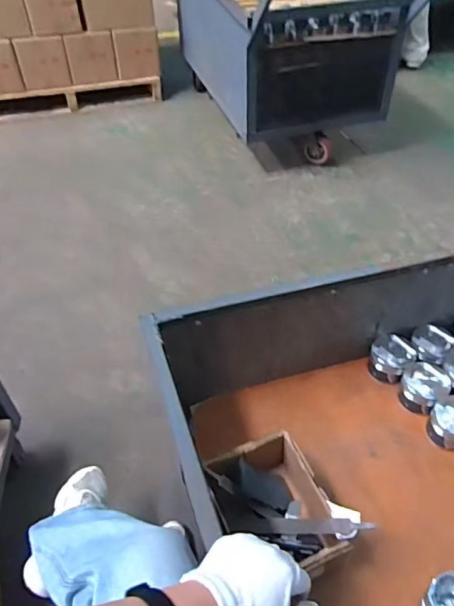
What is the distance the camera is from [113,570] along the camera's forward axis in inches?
22.63

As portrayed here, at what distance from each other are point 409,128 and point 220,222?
1251mm

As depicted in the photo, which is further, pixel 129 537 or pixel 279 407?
pixel 279 407

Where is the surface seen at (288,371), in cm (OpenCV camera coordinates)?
(12.0, 13.3, 89.0)

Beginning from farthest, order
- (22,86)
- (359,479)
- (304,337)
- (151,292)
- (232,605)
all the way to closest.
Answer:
(22,86) > (151,292) > (304,337) > (359,479) > (232,605)

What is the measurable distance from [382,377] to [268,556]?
520mm

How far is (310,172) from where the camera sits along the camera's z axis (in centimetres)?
226.9

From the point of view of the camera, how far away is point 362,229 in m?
1.98

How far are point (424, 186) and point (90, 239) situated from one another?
1.48 m

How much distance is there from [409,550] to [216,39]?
2.13 m

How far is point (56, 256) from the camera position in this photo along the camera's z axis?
5.986 ft

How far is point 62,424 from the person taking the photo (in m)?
1.35

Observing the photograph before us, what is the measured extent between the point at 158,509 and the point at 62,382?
532mm

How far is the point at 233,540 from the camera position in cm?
46.9

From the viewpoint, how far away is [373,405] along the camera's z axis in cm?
84.9

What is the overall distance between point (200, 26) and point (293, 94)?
1.875ft

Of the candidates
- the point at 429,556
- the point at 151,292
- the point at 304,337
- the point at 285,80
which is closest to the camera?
the point at 429,556

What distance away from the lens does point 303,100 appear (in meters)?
2.16

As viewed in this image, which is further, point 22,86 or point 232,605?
point 22,86

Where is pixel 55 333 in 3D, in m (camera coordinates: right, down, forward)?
(-0.554, 0.106, 1.596)

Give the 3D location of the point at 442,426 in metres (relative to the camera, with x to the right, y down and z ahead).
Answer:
(0.372, 0.214, 0.782)

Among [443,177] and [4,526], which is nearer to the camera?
[4,526]

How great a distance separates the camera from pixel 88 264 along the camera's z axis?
178.8 centimetres
